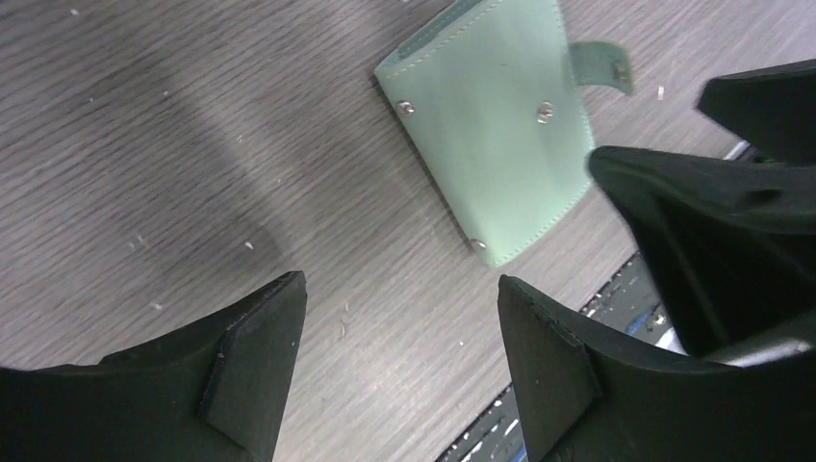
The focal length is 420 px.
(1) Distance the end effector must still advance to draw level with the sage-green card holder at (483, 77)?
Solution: 6.1 cm
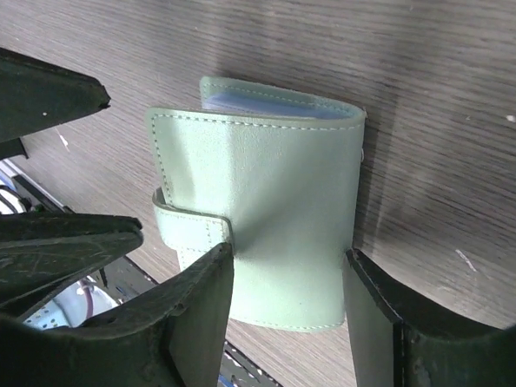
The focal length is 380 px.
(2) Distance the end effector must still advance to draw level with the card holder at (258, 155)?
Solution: 1.3 cm
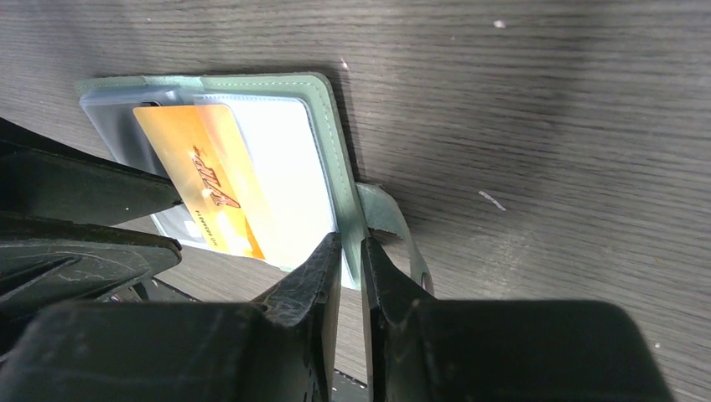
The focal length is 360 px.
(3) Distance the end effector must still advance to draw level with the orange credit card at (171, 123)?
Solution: 3.8 cm
